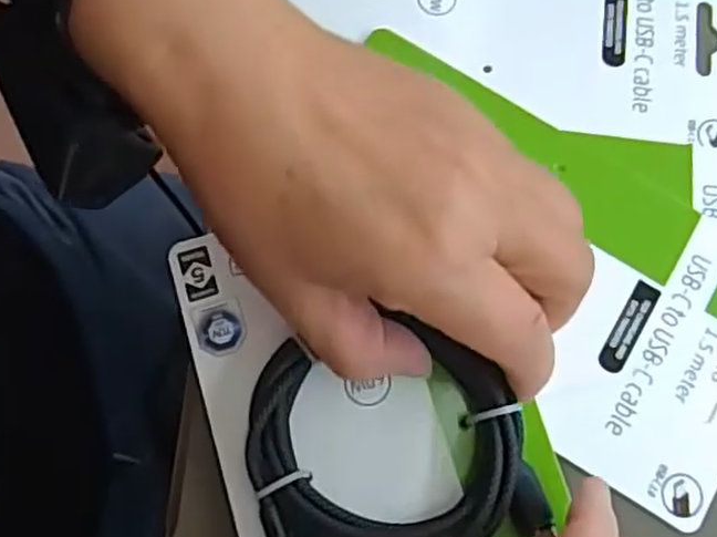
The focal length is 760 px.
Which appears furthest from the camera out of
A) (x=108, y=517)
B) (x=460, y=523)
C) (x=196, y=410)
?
(x=108, y=517)

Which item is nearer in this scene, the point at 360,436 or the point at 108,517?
the point at 360,436

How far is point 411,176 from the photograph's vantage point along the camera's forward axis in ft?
0.61

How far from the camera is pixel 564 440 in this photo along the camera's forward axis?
249mm

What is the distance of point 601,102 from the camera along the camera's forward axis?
276 millimetres

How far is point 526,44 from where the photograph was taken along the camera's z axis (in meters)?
0.28

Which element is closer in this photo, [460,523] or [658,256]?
[460,523]

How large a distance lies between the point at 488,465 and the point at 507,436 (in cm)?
1.0

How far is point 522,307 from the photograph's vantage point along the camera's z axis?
0.20 meters

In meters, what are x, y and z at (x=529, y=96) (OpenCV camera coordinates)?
(0.064, -0.063, 0.276)

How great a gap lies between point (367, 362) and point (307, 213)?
5.5cm

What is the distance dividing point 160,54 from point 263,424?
0.11 meters

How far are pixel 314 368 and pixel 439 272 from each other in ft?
0.22

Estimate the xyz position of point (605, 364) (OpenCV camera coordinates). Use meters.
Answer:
(0.084, 0.032, 0.254)

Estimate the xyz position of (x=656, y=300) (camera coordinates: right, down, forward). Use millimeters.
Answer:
(104, 11, 258)

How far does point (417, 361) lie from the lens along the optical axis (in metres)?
0.23

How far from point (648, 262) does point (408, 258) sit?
120mm

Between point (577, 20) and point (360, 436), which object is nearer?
point (360, 436)

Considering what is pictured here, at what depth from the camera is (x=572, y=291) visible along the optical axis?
207 millimetres

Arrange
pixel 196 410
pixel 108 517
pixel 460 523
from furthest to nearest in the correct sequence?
1. pixel 108 517
2. pixel 196 410
3. pixel 460 523

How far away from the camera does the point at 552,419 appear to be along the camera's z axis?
250 mm

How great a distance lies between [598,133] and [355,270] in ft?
0.43

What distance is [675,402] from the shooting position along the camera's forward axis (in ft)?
0.82
